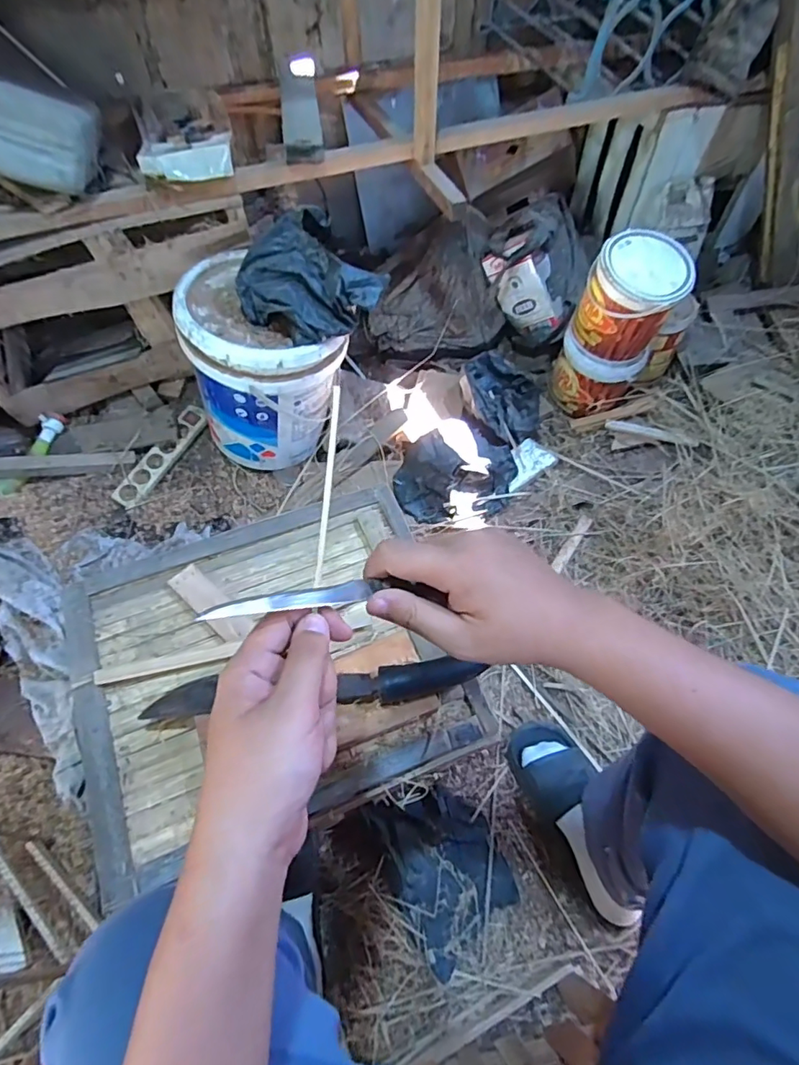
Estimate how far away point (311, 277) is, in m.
0.81
